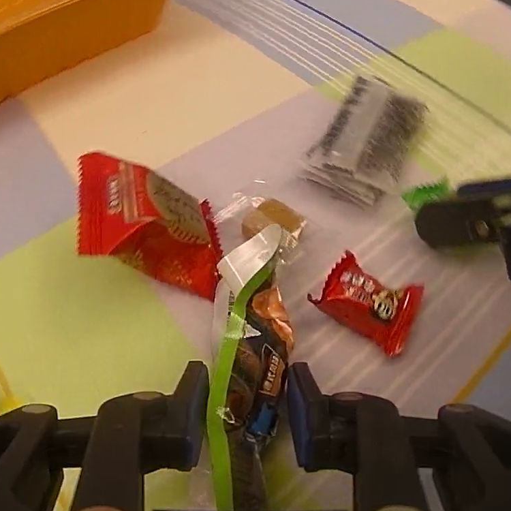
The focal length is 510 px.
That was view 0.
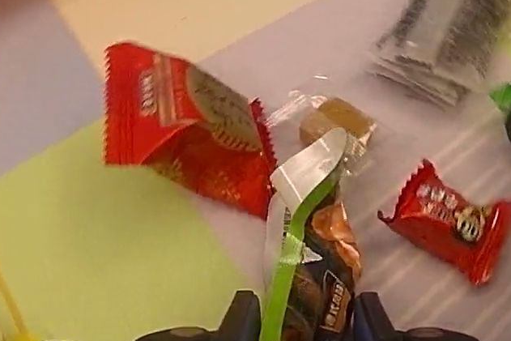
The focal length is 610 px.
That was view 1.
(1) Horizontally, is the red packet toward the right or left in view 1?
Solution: left
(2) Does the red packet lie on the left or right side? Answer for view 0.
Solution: left
